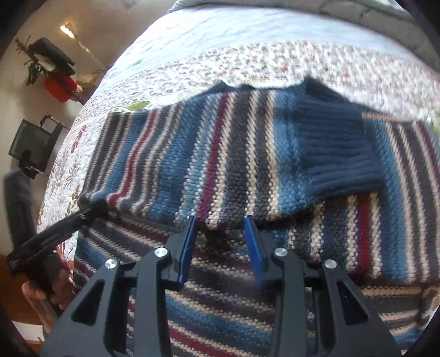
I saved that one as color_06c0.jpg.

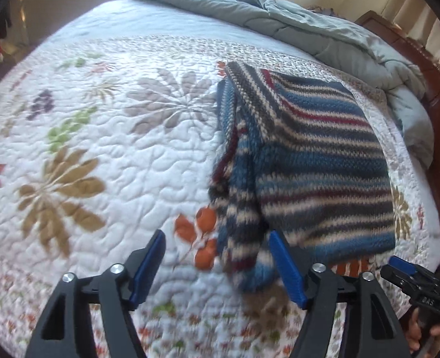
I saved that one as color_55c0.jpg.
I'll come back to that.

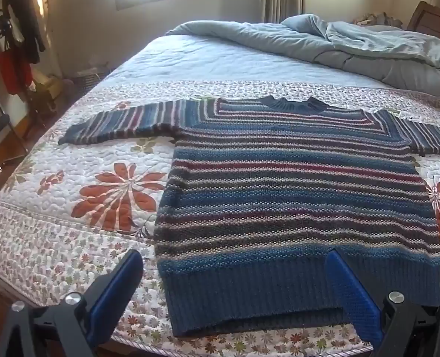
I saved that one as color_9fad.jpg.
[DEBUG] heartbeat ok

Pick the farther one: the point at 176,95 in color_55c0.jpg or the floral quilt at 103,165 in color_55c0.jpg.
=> the point at 176,95 in color_55c0.jpg
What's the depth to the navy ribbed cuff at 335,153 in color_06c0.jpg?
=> 0.111 m
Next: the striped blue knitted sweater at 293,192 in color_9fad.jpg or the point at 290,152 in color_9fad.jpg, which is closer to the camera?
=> the striped blue knitted sweater at 293,192 in color_9fad.jpg
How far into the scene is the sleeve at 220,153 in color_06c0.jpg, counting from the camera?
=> 0.145 m
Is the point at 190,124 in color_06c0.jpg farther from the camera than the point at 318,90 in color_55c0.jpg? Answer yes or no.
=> no
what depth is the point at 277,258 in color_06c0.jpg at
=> 0.071 m
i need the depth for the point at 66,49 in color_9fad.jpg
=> 1.835 m
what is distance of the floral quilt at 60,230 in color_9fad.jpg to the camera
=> 0.321 m
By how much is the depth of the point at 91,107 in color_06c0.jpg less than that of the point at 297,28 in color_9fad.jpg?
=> 0.664 m
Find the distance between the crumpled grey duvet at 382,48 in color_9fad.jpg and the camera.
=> 0.666 m
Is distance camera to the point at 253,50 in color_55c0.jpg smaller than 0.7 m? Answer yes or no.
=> yes
